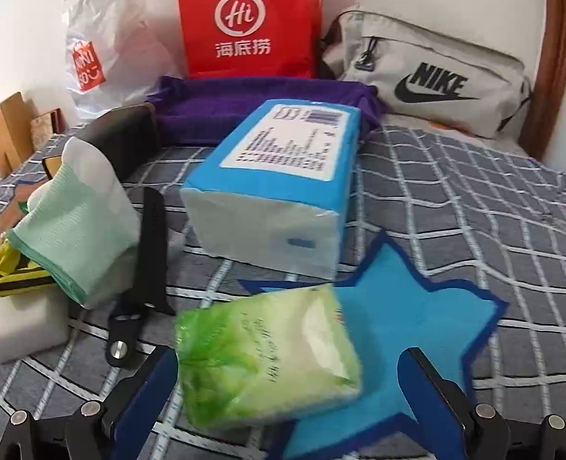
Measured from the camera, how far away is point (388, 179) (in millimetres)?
253

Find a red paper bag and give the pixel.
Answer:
[250, 17]

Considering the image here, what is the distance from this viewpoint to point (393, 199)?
0.228m

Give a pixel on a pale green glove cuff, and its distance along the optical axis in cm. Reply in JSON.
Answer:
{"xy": [82, 237], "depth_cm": 13.6}

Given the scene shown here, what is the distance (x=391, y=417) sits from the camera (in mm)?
102

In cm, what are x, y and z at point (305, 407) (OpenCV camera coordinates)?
(0.9, 6.8, 9.7)

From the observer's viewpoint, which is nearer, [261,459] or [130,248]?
[261,459]

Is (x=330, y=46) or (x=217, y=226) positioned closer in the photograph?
(x=217, y=226)

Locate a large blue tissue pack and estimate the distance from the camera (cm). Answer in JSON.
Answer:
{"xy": [278, 185], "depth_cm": 14.6}

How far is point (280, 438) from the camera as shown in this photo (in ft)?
0.328

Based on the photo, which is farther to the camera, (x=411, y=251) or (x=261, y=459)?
(x=411, y=251)

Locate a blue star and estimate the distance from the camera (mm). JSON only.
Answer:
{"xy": [404, 326], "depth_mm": 138}

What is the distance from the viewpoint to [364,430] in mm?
99

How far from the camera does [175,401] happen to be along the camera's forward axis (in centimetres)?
11.5

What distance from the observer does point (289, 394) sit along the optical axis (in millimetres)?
96

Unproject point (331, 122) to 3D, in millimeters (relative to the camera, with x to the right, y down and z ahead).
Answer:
(36, -82, 207)

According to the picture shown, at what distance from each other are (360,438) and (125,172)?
0.304 m

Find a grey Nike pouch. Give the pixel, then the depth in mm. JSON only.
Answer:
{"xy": [432, 73], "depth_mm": 352}

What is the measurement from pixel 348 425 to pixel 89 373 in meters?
0.142

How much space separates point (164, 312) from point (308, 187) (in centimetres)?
10.5

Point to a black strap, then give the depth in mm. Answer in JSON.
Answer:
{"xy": [147, 269], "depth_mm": 164}

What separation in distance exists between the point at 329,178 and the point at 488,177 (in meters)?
0.256

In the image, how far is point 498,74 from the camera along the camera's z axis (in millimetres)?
322
